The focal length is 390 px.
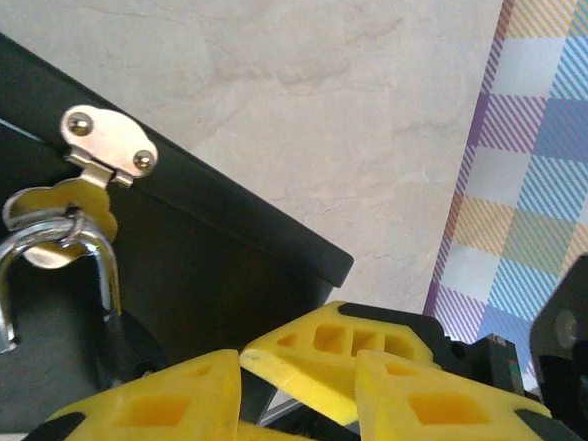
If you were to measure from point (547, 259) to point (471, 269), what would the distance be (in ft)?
0.402

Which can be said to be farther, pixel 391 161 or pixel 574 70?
pixel 574 70

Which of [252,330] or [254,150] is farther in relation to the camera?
[254,150]

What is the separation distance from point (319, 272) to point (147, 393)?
0.384ft

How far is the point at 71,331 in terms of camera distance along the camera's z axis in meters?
0.117

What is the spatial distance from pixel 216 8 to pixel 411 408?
29.5cm

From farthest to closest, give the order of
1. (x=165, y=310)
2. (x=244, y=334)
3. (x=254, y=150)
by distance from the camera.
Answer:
1. (x=254, y=150)
2. (x=244, y=334)
3. (x=165, y=310)

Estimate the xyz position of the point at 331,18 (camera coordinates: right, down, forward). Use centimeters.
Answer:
(3.4, -18.5, 35.8)

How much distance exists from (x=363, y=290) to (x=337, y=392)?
0.412 metres

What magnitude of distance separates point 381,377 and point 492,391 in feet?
0.063

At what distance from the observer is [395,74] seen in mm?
445

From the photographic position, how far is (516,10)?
2.051 ft

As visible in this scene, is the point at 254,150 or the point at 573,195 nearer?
the point at 254,150

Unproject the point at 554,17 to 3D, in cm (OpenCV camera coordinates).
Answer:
(39.6, -30.8, 58.9)

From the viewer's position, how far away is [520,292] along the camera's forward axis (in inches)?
25.37

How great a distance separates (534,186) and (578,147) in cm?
8.0

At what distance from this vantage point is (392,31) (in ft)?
1.381

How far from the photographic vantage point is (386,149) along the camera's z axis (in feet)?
1.559

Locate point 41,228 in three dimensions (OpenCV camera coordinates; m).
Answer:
(-0.068, 0.002, 0.105)

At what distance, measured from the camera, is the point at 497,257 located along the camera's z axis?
2.189ft

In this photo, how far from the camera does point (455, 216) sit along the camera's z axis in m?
0.716

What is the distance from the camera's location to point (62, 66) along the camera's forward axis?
0.229 meters

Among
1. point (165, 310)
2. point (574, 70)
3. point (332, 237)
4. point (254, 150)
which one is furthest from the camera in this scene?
point (574, 70)
